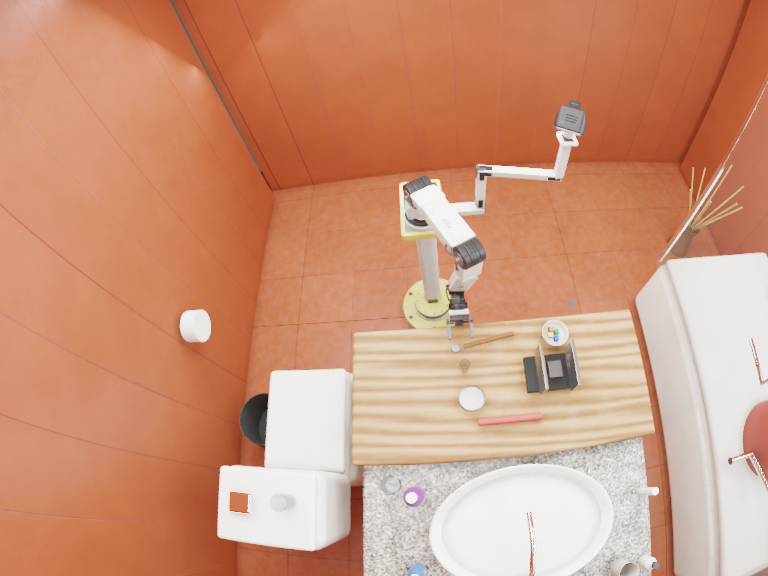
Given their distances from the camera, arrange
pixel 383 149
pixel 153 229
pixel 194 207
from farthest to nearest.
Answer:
pixel 383 149 > pixel 194 207 > pixel 153 229

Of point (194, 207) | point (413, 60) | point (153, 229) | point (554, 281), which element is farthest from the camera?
point (554, 281)

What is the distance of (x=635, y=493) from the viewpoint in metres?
1.09

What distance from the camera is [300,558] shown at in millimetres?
1787

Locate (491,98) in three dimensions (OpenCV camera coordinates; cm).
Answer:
(68.8, -121.4, 228.8)

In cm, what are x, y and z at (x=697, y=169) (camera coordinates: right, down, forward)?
(242.3, -91.6, 231.1)

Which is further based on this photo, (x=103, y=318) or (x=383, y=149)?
(x=383, y=149)

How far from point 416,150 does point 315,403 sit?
187.7cm

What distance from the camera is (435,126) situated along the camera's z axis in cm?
251.7

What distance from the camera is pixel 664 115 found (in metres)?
2.22

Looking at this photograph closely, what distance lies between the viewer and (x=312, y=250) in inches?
107.00

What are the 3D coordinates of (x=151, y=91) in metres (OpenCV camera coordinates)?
(-1.091, -0.922, 1.488)

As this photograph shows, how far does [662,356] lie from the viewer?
178.9 cm

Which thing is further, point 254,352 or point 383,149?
point 383,149

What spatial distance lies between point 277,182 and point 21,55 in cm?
226.2

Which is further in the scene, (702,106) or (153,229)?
(702,106)

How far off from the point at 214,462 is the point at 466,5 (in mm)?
2776

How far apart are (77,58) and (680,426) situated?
3.15 meters

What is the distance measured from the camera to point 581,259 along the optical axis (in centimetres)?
235.9

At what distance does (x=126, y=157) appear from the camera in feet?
4.47

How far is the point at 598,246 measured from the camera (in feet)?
7.81

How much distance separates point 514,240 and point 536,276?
0.30 meters

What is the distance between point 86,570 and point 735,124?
4038 millimetres
